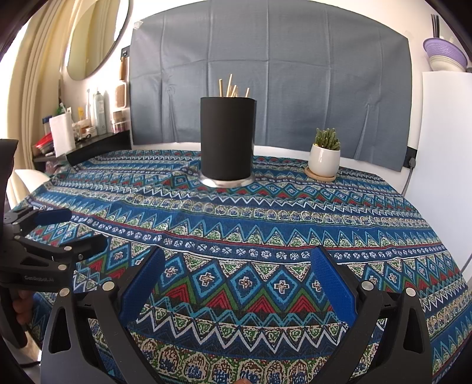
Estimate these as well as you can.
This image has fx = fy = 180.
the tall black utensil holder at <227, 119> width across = 9.7 cm
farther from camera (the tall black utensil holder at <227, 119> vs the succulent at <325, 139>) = the succulent
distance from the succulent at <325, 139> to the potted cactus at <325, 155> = 4.1 cm
